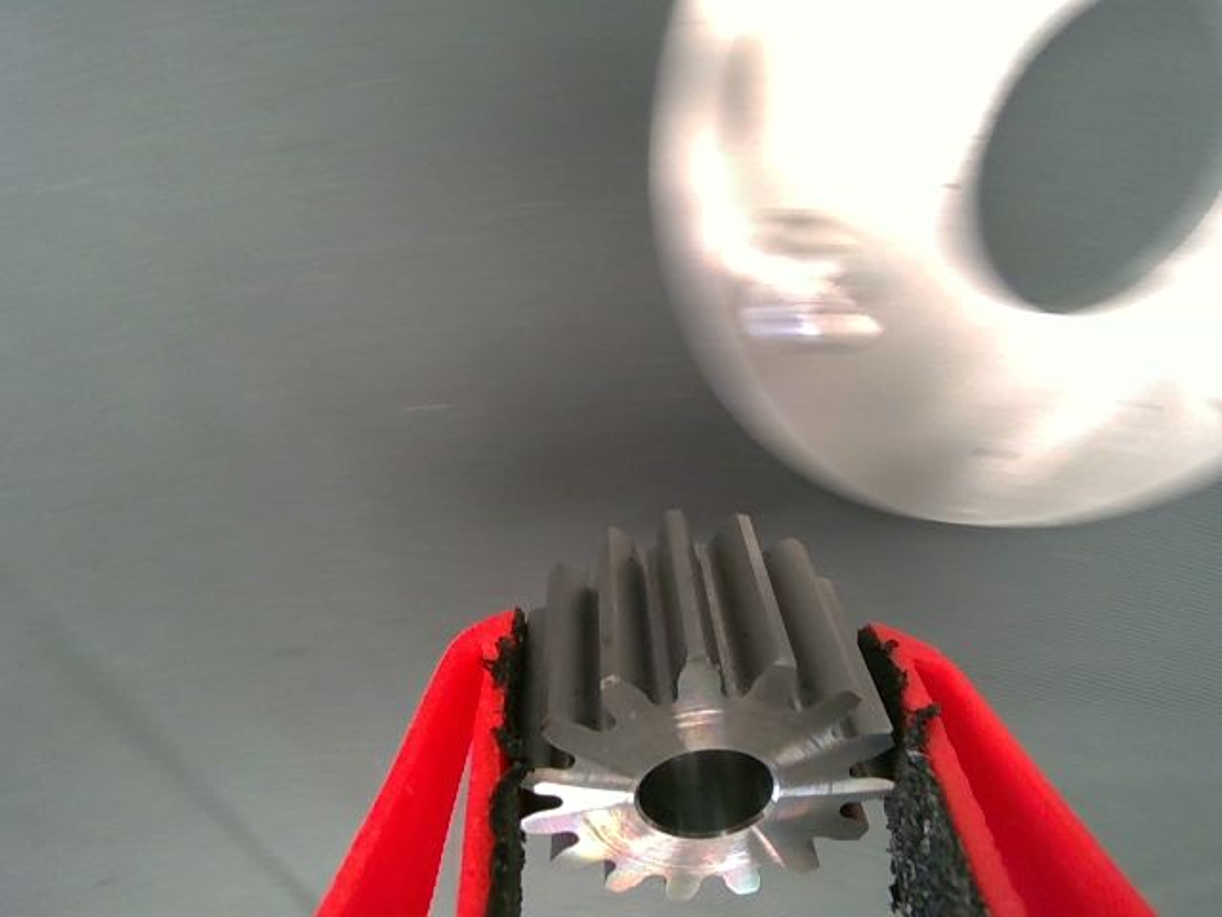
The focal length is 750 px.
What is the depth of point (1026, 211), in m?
0.126
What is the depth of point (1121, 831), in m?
0.207
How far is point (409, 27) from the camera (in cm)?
11.1
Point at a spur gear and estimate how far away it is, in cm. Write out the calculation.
Location: (707, 721)
Endpoints: (524, 705), (881, 705)
Size in pixels = 881 - 524 = 357 px
Physical size ≈ 3.9 cm
Distance = focal length × physical size / size in pixels = 750 × 3.9 / 357 = 8.2 cm
